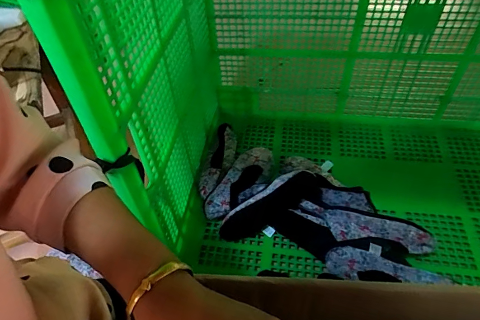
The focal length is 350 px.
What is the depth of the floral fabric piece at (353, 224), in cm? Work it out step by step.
Endpoints: (289, 210), (434, 238)
Actual span ≈ 29.8 cm
Span in pixels = √((434 - 289)² + (238 - 210)²) = 148 px
Distance = focal length · actual span / span in pixels = 350 · 29.8 / 148 = 70.5 cm
